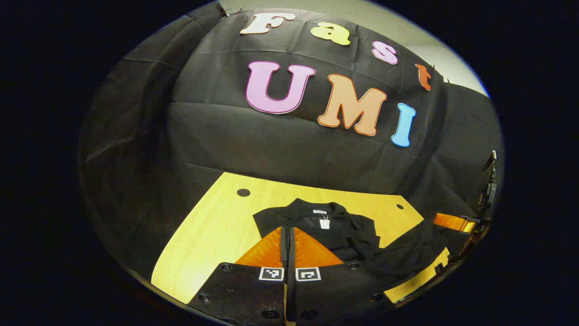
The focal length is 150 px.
Which one's further back, the garment at (343, 228) or the thin white label at (320, 212)? Answer: The thin white label.
Next, the distance between the garment at (343, 228) and the thin white label at (320, 212). Answer: 10.9 centimeters.
is the camera less than 34 centimeters away from point (230, 193) Answer: Nope.
